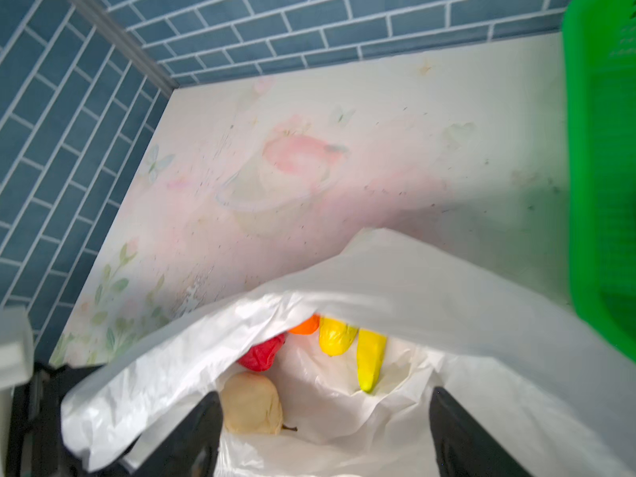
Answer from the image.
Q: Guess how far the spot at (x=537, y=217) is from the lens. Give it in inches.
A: 12.2 inches
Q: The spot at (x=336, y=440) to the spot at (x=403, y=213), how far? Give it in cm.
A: 28.2 centimetres
